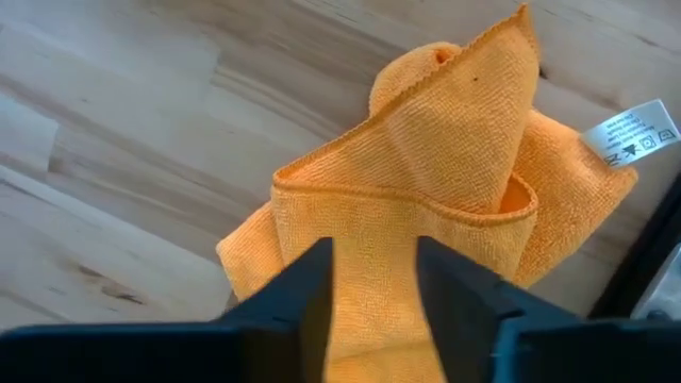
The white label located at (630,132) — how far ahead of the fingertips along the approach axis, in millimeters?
roughly 54 millimeters

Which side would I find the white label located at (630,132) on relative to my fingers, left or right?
right

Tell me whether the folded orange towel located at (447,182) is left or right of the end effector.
right

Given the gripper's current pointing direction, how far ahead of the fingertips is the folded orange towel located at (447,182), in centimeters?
roughly 5.9 centimeters

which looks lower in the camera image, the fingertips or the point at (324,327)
the point at (324,327)

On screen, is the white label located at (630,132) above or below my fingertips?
above

